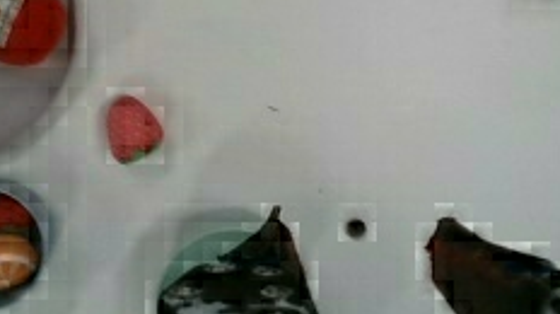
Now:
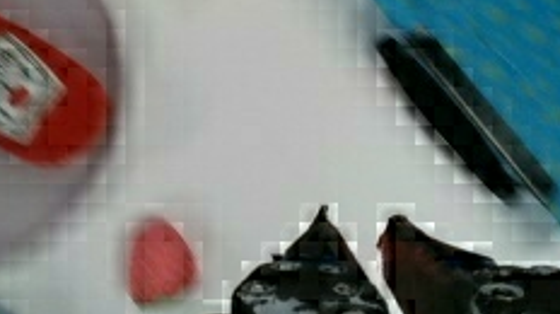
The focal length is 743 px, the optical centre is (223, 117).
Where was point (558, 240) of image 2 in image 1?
out of view
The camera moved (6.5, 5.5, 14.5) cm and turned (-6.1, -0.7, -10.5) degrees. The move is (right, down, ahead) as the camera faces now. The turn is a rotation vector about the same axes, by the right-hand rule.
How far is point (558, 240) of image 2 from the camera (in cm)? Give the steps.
In image 1: out of view, so can't triangulate
Depth ≈ 49.2 cm
